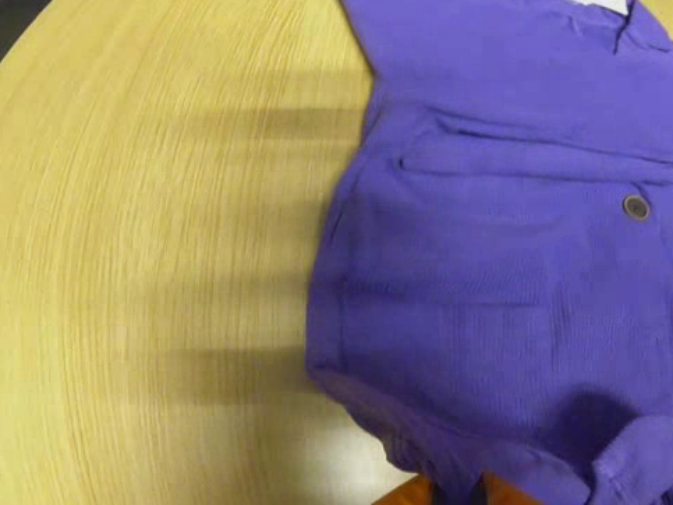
deeper object, the spot at (x=147, y=360) vs the spot at (x=474, y=53): The spot at (x=474, y=53).
camera depth of the spot at (x=206, y=497): 23.4cm.
greater camera distance (the spot at (x=661, y=378), the spot at (x=269, y=46)): The spot at (x=269, y=46).
the spot at (x=385, y=38) observed depth: 34.0cm.
